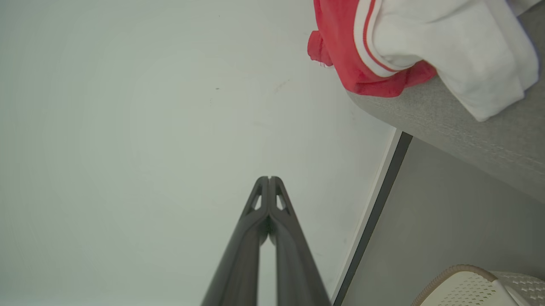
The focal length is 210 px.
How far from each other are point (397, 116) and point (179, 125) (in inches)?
20.63

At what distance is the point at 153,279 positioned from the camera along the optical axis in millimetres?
825

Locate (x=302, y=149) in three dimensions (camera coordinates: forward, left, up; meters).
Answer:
(0.620, -0.099, 0.062)

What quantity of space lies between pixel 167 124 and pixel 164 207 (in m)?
0.282

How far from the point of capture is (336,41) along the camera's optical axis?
0.178 m

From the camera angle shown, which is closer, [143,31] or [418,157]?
[143,31]

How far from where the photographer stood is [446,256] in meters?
0.493

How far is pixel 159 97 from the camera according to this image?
540 mm

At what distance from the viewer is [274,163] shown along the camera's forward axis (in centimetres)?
63.6

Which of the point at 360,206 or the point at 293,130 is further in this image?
the point at 360,206

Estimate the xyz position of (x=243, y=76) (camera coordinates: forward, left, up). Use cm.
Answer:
(52.8, 6.6, 24.0)

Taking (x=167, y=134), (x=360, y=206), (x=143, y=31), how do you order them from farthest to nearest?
(x=360, y=206)
(x=167, y=134)
(x=143, y=31)

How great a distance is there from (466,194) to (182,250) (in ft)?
2.888

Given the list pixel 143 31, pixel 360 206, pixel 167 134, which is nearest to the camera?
pixel 143 31

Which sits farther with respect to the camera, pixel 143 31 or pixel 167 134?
pixel 167 134

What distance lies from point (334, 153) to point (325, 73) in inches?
9.09

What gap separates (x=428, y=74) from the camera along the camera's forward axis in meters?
0.171

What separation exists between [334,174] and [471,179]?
333mm

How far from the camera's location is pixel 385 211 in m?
0.734

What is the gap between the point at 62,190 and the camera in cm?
63.8

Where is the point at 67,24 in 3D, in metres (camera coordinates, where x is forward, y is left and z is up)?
(0.454, 0.473, 0.345)

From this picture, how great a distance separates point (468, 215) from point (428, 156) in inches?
7.46

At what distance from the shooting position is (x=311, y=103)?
0.564m
